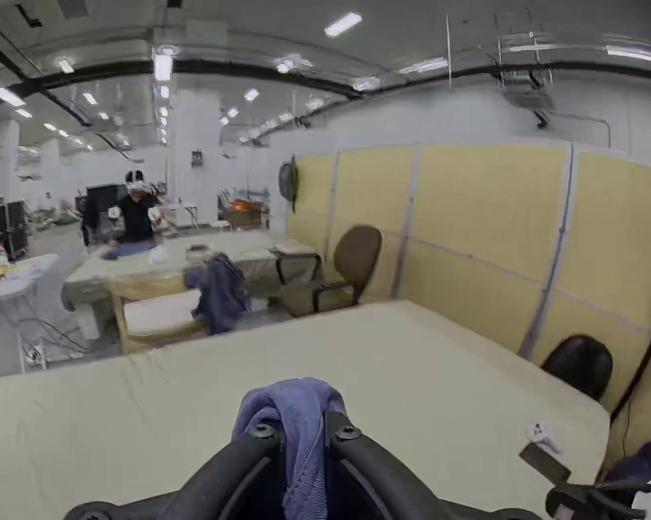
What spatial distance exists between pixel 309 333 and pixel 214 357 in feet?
1.207

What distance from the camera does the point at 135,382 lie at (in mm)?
652

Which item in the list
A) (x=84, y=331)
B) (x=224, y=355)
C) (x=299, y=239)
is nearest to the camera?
(x=224, y=355)

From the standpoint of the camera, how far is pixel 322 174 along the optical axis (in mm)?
2745

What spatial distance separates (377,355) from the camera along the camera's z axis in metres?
0.921

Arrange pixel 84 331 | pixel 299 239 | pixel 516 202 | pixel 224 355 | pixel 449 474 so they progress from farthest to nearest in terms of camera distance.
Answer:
1. pixel 299 239
2. pixel 84 331
3. pixel 516 202
4. pixel 224 355
5. pixel 449 474

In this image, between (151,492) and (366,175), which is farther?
(366,175)

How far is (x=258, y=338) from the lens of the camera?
3.202 feet

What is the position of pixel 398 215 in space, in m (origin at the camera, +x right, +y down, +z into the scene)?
(0.509, -0.313, 1.907)

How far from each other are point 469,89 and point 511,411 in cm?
636.9

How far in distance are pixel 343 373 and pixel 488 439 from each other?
468mm

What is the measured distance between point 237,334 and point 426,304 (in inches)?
47.60

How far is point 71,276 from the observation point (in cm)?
142.3

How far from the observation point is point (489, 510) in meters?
0.347

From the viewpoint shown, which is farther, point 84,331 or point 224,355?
point 84,331

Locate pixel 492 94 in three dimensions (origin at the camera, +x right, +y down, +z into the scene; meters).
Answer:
(3.328, -3.387, 4.392)

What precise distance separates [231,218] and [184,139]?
2.083 meters

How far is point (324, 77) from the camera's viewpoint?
620.4 cm

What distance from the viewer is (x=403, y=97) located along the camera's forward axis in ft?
20.557

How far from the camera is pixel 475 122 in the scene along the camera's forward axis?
4850 mm

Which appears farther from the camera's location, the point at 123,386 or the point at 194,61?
the point at 194,61

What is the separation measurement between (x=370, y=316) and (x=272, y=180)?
9.552 feet

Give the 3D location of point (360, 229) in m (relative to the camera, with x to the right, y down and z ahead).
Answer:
(0.220, -0.194, 1.740)
